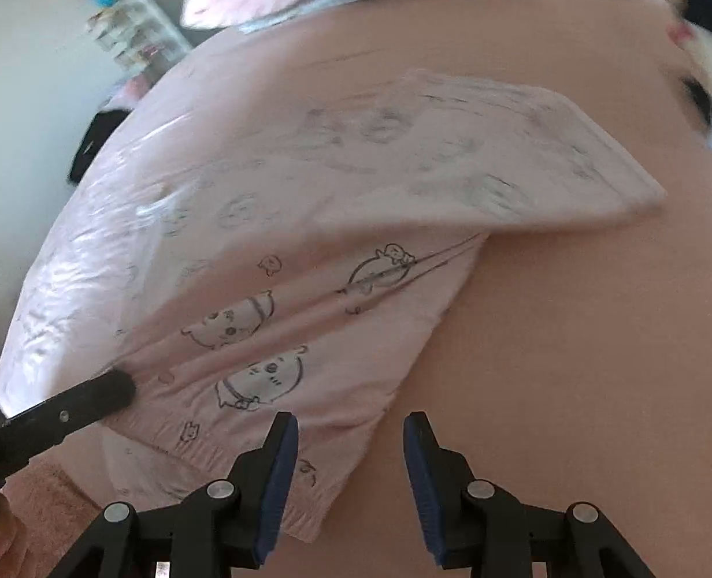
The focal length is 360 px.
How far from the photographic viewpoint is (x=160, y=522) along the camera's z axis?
5.9 centimetres

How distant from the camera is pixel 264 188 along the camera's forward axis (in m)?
0.303

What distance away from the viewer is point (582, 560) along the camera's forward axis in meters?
0.043

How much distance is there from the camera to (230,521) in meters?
0.063

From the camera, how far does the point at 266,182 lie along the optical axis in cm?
30.9

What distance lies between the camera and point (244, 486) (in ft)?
0.245

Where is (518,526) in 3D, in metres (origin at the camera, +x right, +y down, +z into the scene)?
(0.034, 0.048, 0.055)

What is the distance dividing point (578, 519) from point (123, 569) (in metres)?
0.098

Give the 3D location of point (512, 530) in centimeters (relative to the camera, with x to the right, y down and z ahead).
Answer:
(3.2, 4.8, 5.4)

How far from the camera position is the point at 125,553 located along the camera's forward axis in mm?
45

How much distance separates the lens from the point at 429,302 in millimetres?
192
